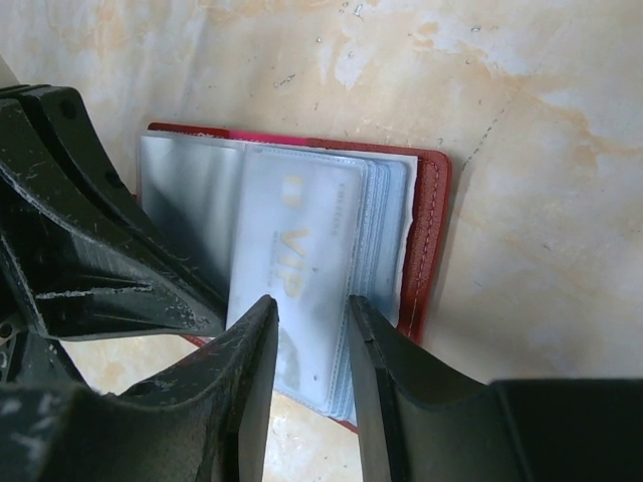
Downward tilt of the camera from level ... 54°
